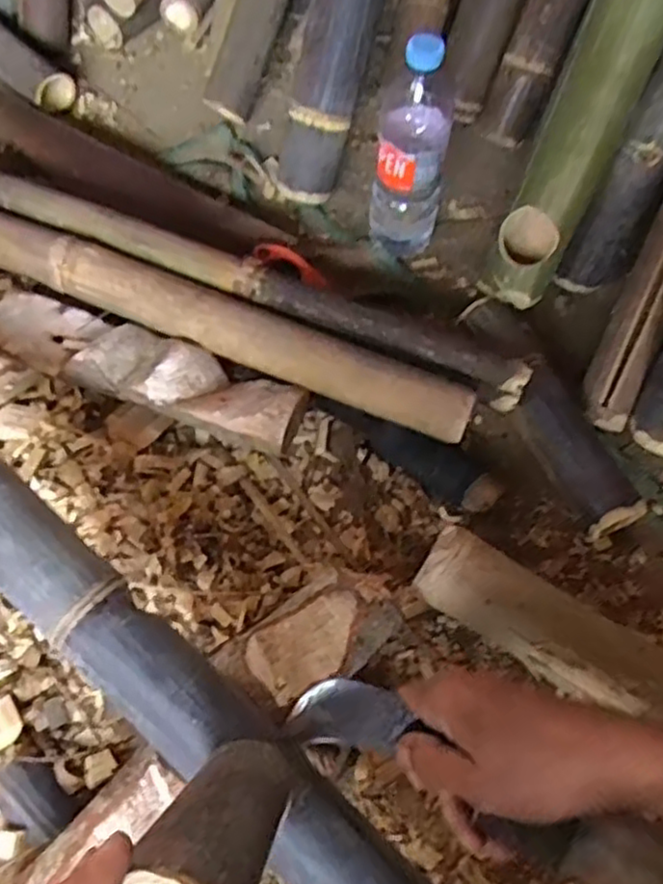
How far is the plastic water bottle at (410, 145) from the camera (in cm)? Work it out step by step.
Edges: (430, 32), (397, 257)
True size ~ 22.7 cm
Apparent size = sqrt((430 - 397)**2 + (257 - 32)**2) = 227 px
Focal length ~ 710 px
Depth = focal length * true size / apparent size = 710 * 22.7 / 227 = 71.0 cm
